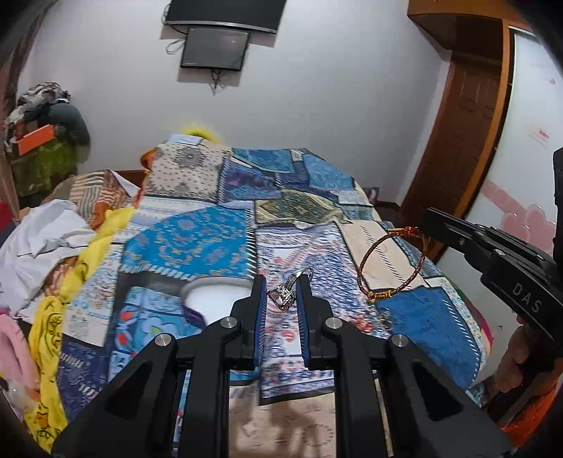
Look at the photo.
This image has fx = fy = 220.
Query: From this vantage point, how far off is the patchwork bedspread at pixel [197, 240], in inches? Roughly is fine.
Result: 14
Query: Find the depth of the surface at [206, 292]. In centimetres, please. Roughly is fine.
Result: 26
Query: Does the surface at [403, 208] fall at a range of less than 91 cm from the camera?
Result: no
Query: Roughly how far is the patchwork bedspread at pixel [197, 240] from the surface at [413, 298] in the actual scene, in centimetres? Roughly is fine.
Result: 38
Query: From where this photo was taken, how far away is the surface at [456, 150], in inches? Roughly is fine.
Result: 54
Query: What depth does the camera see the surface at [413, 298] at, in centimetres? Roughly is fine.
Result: 29
